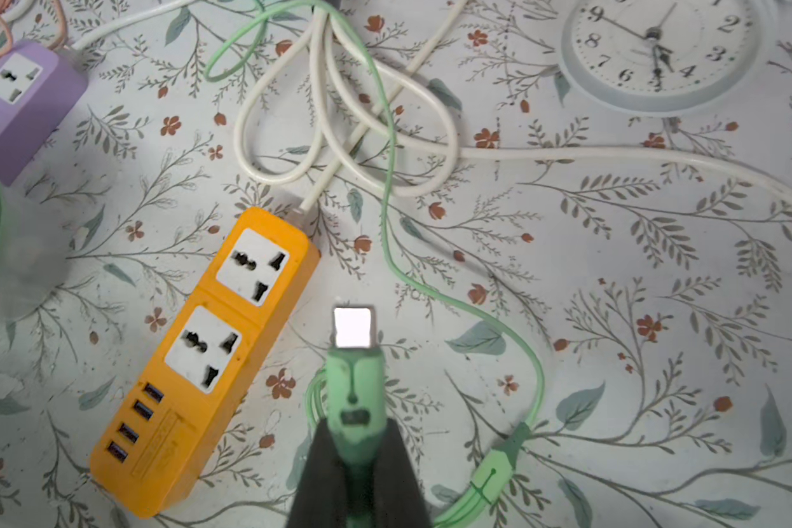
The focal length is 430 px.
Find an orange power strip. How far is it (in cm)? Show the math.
Position in the image: (153, 452)
Endpoints: (163, 338), (246, 390)
Apparent span = √((246 - 163)² + (390 - 338)²) = 98 px
Real span ≈ 5.5 cm
Distance = focal length · real span / apparent span = 430 · 5.5 / 98 = 24.1 cm
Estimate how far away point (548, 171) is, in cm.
28.6
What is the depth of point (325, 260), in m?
0.28
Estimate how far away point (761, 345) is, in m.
0.24
